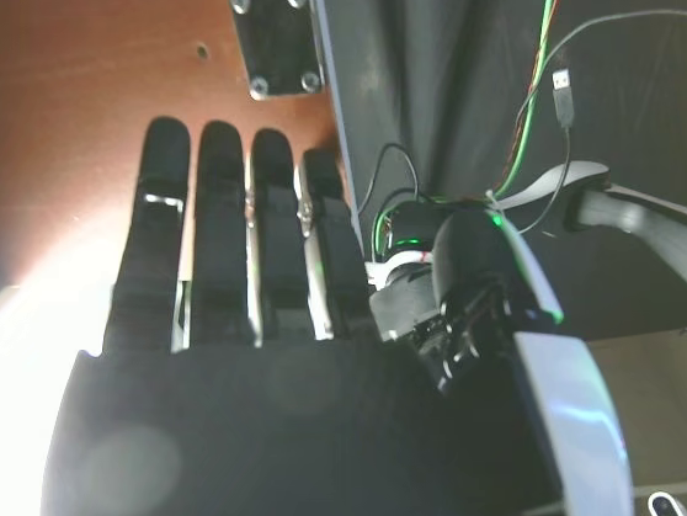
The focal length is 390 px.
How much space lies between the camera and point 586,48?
68.8 cm

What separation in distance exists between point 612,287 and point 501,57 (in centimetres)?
62.6

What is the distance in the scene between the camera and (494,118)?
2.419 feet

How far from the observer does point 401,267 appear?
34.1cm

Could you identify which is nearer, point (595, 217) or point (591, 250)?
point (595, 217)

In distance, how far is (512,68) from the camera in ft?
2.27

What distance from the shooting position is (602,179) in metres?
0.49

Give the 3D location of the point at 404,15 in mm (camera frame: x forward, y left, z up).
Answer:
(645, -98, 388)

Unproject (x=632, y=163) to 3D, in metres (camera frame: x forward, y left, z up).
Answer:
(0.798, -0.605, 0.201)

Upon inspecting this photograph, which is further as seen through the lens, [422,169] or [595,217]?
[422,169]

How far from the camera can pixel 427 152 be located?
76.9cm

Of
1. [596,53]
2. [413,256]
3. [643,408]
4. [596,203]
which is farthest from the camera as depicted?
[643,408]

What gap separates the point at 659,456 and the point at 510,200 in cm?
189.7

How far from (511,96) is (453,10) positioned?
18.2cm

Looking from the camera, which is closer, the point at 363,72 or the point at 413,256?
the point at 413,256

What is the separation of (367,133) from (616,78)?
47.4cm

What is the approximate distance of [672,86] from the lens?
721 mm

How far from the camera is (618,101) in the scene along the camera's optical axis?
73.4cm

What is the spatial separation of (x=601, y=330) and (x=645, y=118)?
546 mm

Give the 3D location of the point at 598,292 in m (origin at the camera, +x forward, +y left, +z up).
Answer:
(0.938, -0.637, -0.084)

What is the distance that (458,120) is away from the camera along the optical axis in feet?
2.42

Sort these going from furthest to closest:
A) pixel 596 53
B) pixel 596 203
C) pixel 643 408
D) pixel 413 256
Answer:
pixel 643 408 > pixel 596 53 > pixel 596 203 > pixel 413 256

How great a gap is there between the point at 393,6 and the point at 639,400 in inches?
80.01
